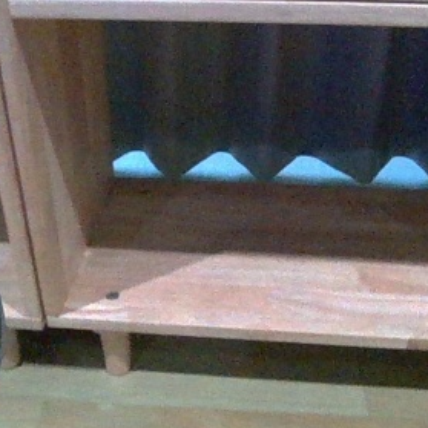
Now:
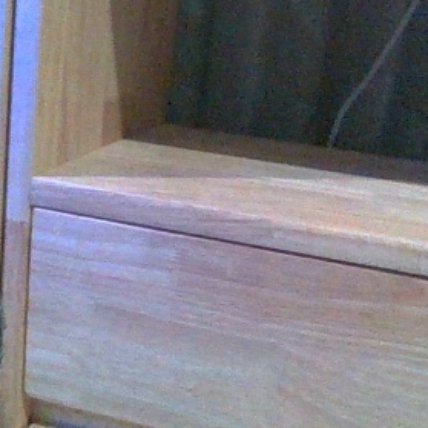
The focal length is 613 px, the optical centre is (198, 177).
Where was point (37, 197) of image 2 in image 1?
out of view
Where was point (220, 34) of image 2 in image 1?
out of view
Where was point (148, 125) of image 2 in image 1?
out of view
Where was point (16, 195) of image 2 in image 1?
out of view
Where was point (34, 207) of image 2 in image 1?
out of view
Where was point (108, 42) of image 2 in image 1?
out of view
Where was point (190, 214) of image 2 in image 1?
out of view
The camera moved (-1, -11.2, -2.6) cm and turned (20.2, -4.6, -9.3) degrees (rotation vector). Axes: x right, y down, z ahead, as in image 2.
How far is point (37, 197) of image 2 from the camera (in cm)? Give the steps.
Match in image 1: out of view, so can't triangulate
Depth ~ 37.9 cm
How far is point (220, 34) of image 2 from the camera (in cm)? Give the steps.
Match in image 1: out of view, so can't triangulate
Depth ~ 73.9 cm
